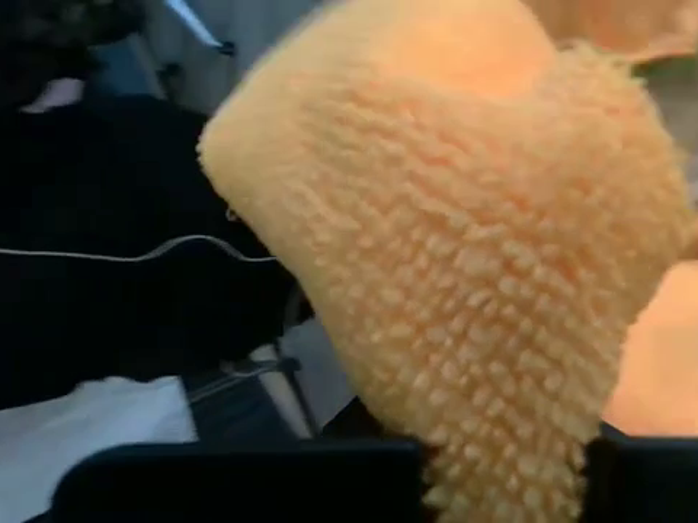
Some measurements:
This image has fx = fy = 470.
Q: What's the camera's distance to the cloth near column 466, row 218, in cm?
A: Somewhere near 6.8 centimeters.
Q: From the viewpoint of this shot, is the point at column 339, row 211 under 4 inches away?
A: yes
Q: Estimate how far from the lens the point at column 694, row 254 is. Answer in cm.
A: Its depth is about 28.3 centimeters.
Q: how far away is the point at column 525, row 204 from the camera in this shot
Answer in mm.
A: 67 millimeters.
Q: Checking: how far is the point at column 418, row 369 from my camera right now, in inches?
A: I'd estimate 2.6 inches.
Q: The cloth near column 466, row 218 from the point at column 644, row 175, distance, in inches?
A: Estimated: 1.1 inches.
